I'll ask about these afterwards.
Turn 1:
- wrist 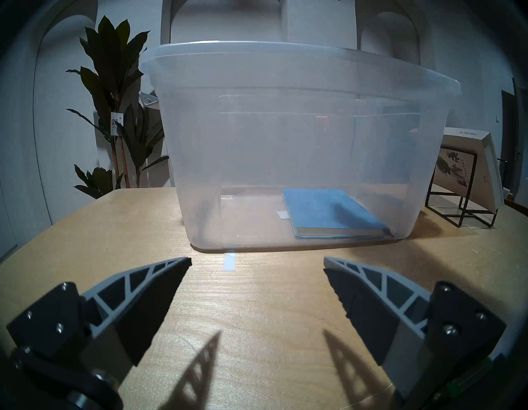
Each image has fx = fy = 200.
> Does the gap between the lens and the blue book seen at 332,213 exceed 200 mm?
Yes.
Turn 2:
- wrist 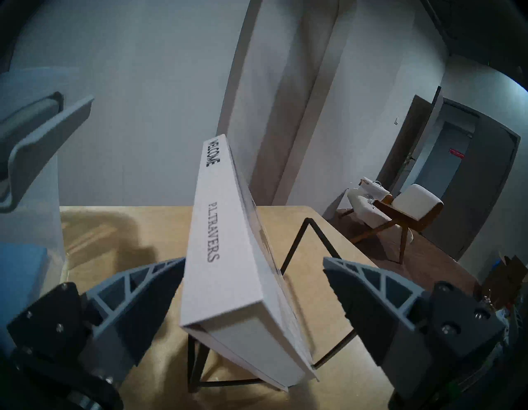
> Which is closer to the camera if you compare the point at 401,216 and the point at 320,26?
point at 320,26
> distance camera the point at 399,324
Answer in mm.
59
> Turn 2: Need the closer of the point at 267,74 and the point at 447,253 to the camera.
point at 267,74
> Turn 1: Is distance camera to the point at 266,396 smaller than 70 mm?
No.
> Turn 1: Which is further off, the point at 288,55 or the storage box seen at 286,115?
storage box seen at 286,115
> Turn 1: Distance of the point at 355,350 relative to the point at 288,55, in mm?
252
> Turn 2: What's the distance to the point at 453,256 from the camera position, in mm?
2509
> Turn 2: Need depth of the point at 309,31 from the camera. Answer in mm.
1288
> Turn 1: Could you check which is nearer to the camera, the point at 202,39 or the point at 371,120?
point at 371,120
